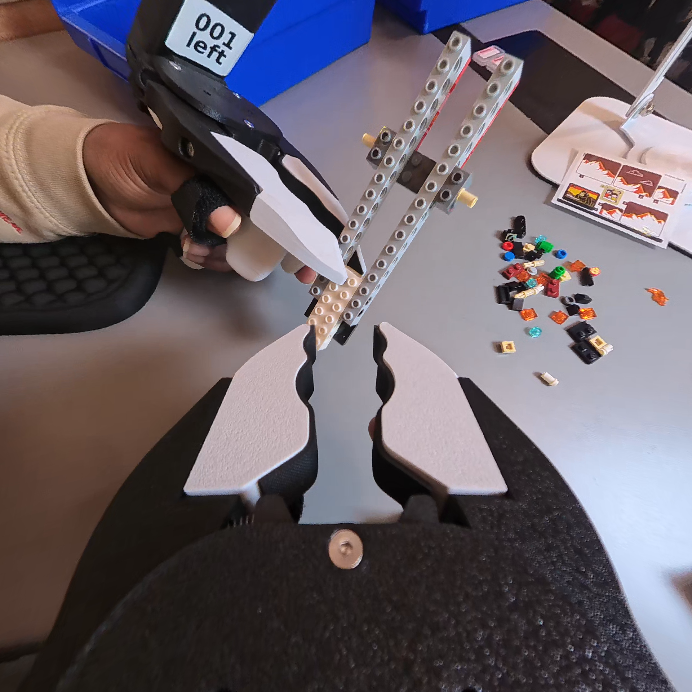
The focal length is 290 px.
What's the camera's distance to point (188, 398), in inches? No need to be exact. 8 in
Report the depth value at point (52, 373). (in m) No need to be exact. 0.21 m
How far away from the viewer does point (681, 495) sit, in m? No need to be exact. 0.18 m
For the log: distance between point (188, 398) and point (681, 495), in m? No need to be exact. 0.32 m
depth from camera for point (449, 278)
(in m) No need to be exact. 0.24 m
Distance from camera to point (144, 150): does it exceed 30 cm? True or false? False
